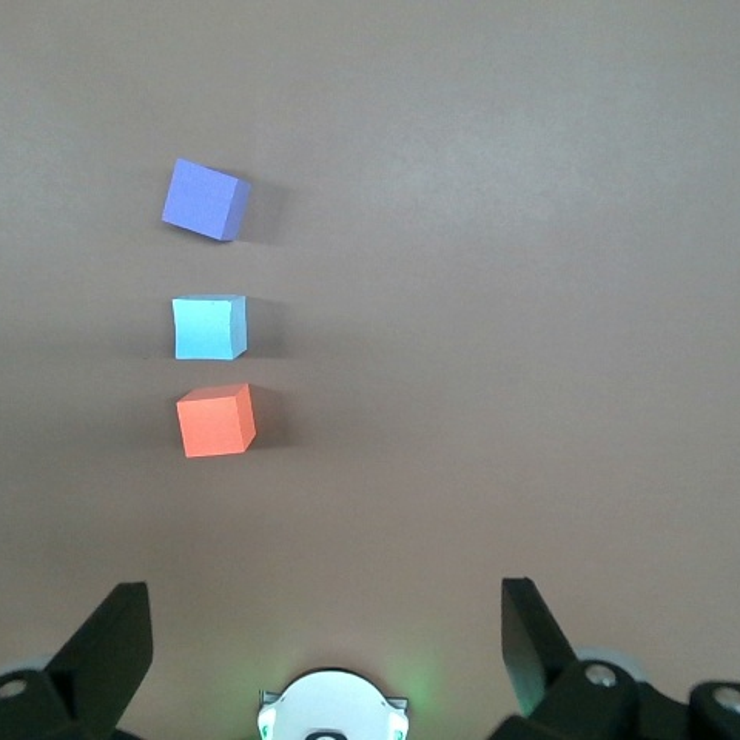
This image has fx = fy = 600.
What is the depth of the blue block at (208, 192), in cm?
58.0
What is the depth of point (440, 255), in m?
0.637
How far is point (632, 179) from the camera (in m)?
0.612
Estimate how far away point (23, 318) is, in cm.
67.0
